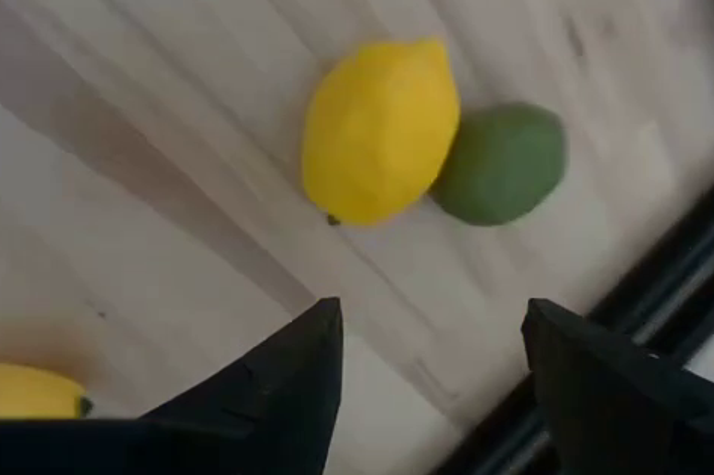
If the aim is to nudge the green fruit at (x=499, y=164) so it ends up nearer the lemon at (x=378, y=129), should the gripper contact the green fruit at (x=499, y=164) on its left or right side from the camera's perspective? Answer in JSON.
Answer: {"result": "right"}
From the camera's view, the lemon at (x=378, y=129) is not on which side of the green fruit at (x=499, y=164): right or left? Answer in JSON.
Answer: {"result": "right"}
